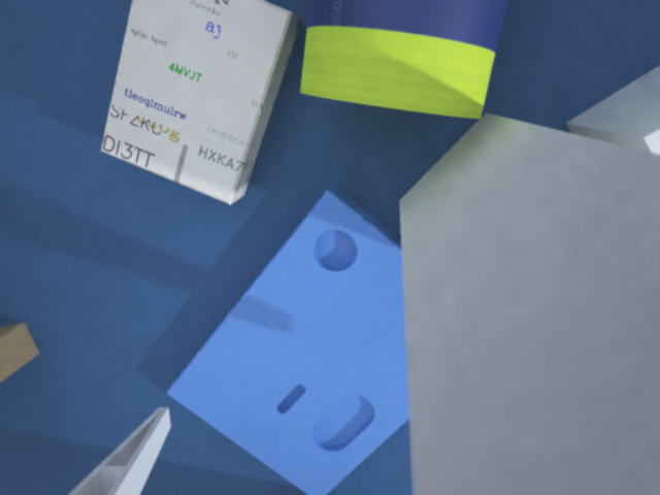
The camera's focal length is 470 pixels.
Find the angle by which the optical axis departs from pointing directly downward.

20°

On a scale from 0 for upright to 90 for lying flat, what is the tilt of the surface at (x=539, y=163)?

0°

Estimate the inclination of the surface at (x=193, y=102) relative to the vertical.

90°

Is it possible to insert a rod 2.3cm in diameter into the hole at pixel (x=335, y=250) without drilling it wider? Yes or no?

no

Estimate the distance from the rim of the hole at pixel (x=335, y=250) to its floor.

0.4cm

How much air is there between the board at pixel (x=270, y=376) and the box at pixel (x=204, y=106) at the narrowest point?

2.1cm

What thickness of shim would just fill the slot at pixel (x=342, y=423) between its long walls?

1.5cm

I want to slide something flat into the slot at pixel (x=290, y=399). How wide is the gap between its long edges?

0.4cm

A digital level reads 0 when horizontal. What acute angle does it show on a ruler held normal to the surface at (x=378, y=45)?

81°

